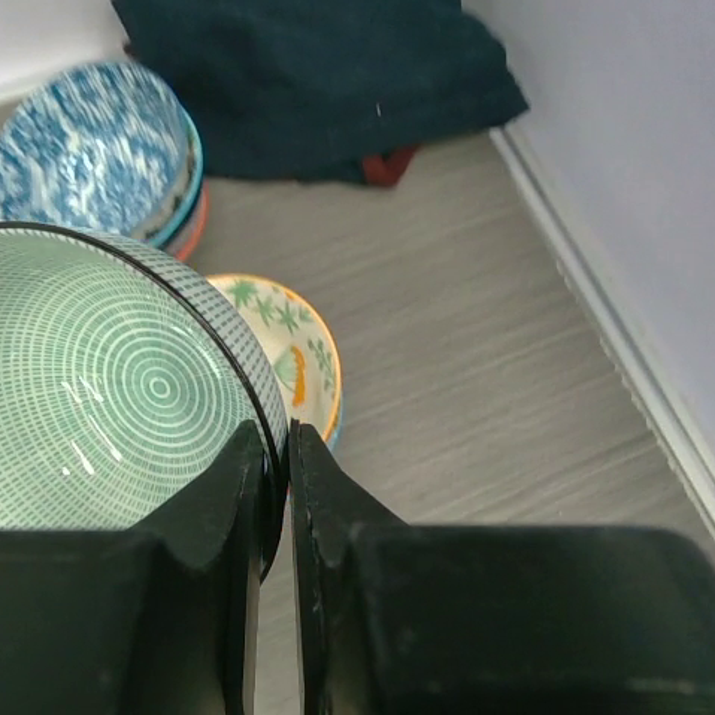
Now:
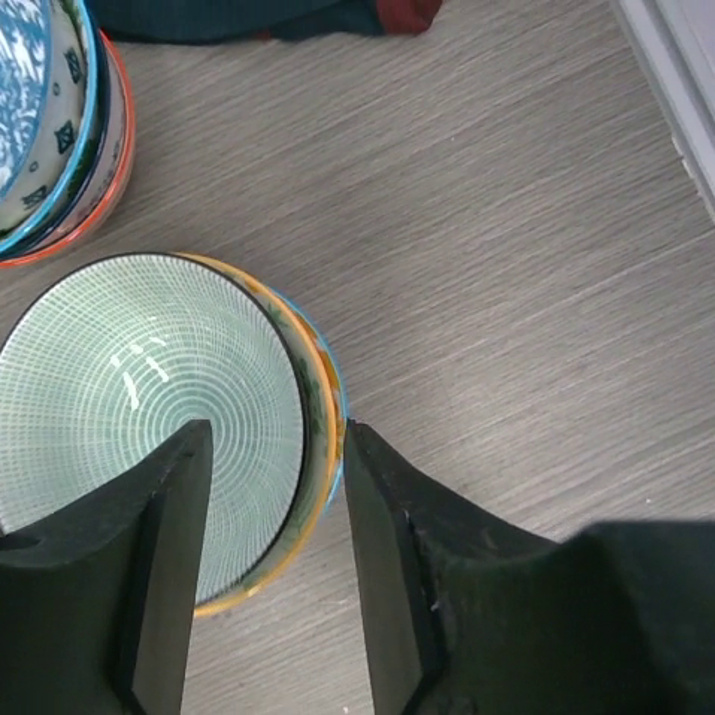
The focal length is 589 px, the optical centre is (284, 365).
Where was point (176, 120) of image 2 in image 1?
[223, 225]
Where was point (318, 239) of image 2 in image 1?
[318, 309]
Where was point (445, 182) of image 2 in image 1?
[407, 279]
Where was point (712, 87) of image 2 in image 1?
[577, 236]
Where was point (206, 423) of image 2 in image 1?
moved
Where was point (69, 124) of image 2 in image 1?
[180, 196]
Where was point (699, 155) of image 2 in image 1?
[574, 276]
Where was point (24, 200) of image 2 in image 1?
[146, 234]
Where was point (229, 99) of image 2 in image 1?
[260, 215]
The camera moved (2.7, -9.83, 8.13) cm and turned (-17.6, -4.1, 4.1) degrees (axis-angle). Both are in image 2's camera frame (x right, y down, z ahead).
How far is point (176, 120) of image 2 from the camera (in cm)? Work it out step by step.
In image 1: (223, 225)
Lens distortion: small
Corrected for the turn = (223, 225) rotated by (17.6, 4.1, -4.1) degrees = (242, 17)
Disparity in y = 17 - 120 = -103 px
Pixels from centre = 17 - 365 = -348 px
Depth = (focal length * move down - pixels from centre * move ahead) / disparity = (589 * (-9.83) - (-348) * 8.13) / (-103) = (-5789.87 - (-2829.24)) / (-103) = -2960.63 / (-103) = 28.7 cm
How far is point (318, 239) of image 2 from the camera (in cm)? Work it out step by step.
In image 1: (318, 309)
Lens distortion: small
Corrected for the turn = (318, 309) rotated by (17.6, 4.1, -4.1) degrees = (354, 109)
Disparity in y = 109 - 239 = -130 px
Pixels from centre = 109 - 365 = -256 px
Depth = (focal length * move down - pixels from centre * move ahead) / disparity = (589 * (-9.83) - (-256) * 8.13) / (-130) = (-5789.87 - (-2081.28)) / (-130) = -3708.59 / (-130) = 28.5 cm
